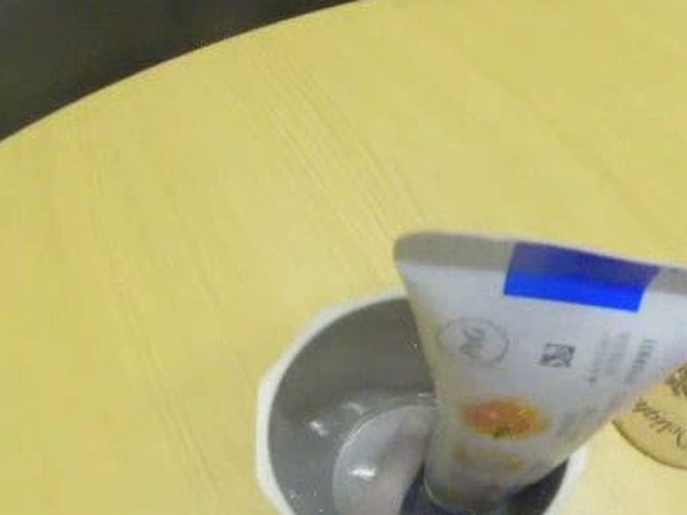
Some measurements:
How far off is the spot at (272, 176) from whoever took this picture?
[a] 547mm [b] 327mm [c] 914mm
[b]
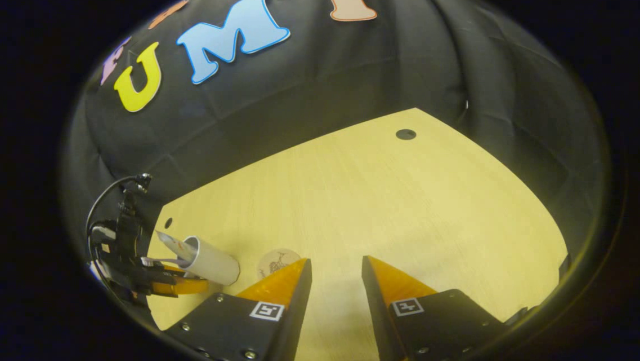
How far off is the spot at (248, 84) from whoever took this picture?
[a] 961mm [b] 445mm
[b]
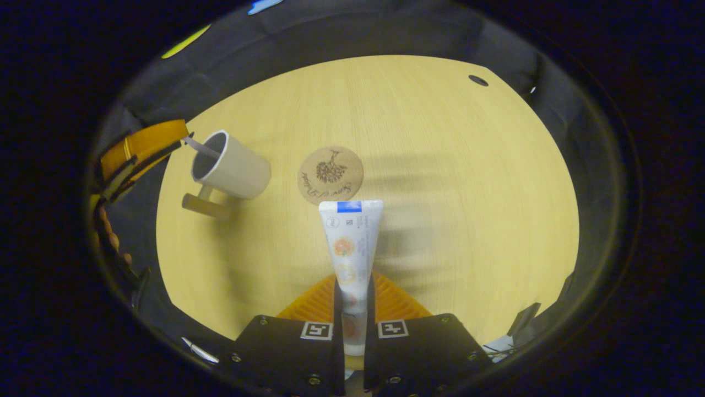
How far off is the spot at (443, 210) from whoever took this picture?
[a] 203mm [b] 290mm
[a]
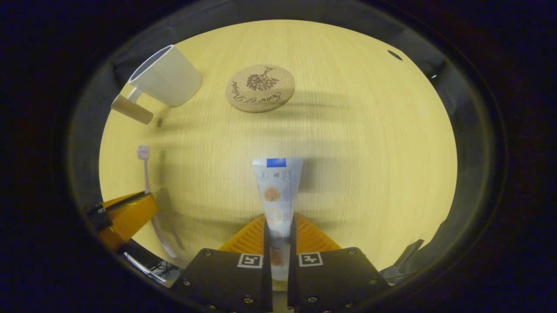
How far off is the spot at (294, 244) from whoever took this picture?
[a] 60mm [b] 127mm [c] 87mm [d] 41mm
[c]
